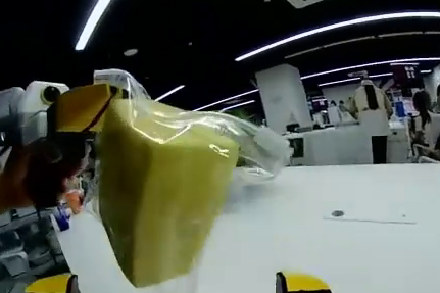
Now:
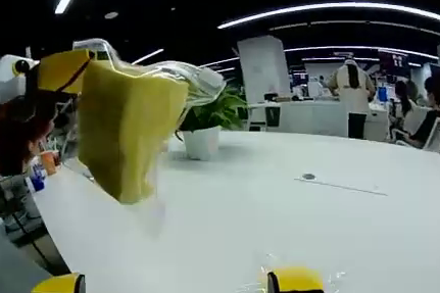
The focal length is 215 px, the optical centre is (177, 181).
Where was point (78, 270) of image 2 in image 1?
out of view
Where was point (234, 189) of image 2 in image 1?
[262, 233]
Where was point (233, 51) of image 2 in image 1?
[252, 83]
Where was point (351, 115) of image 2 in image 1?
[374, 139]
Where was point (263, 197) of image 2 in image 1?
[292, 241]
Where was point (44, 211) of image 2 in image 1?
[67, 253]
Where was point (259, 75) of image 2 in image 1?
[279, 105]
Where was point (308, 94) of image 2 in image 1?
[329, 120]
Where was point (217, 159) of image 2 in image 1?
[244, 201]
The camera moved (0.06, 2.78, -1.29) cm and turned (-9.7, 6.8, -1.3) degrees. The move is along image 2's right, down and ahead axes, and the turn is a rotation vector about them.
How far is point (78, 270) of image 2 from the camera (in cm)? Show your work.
In image 1: out of view, so can't triangulate
Depth by eye ≈ 36.1 cm
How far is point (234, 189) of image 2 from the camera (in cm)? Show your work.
In image 1: (262, 233)
Lens distortion: too large to triangulate
Depth by eye ≈ 56.6 cm
